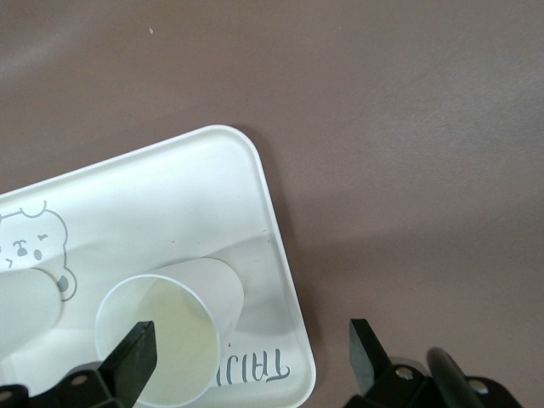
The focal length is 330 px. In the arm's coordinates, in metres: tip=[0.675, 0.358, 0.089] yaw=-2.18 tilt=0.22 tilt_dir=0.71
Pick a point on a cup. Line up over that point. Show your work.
Cup: pixel (31, 301)
Spot straight below the gripper: (283, 277)
Error right in the image: about -0.233 m
Error up in the image: about -0.032 m
Image right, in the arm's axes = (cos(yaw), sin(yaw)) = (cos(-2.18), sin(-2.18)) = (-0.572, -0.820)
Image up, in the arm's axes = (-sin(yaw), cos(yaw)) = (0.820, -0.572)
Move = error right * image right + error up * image up = -0.233 * (-0.572, -0.820) + (-0.032) * (0.820, -0.572) = (0.107, 0.209) m
Goal = tip + move = (0.675, 0.358) + (0.107, 0.209) = (0.782, 0.567) m
Length of the move = sqrt(0.107^2 + 0.209^2) = 0.235 m
Already lined up (within 0.02 m)? 0.235 >= 0.02, so no
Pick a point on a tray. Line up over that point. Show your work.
Tray: pixel (185, 197)
Spot straight below the gripper: (283, 277)
Error right in the image: about -0.077 m
Error up in the image: about 0.061 m
Image right, in the arm's axes = (cos(yaw), sin(yaw)) = (cos(-2.18), sin(-2.18)) = (-0.572, -0.820)
Image up, in the arm's axes = (-sin(yaw), cos(yaw)) = (0.820, -0.572)
Move = error right * image right + error up * image up = -0.077 * (-0.572, -0.820) + 0.061 * (0.820, -0.572) = (0.094, 0.028) m
Goal = tip + move = (0.675, 0.358) + (0.094, 0.028) = (0.769, 0.386) m
Length of the move = sqrt(0.094^2 + 0.028^2) = 0.098 m
Already lined up (within 0.02 m)? 0.098 >= 0.02, so no
